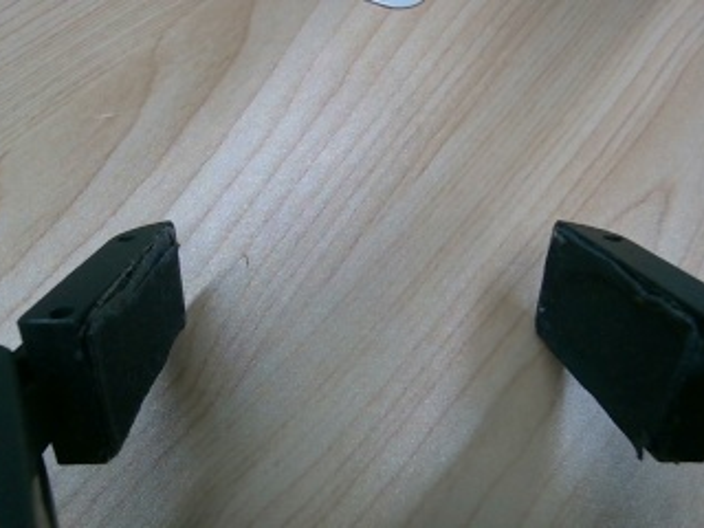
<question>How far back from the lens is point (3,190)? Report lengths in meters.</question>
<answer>0.112 m</answer>
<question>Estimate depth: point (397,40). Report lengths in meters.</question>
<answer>0.138 m</answer>
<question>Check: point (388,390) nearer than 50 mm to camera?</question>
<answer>no</answer>
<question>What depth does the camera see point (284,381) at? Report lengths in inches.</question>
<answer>3.8 in</answer>
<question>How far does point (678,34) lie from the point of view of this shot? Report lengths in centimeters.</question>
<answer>14.4 cm</answer>
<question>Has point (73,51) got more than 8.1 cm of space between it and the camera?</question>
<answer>yes</answer>
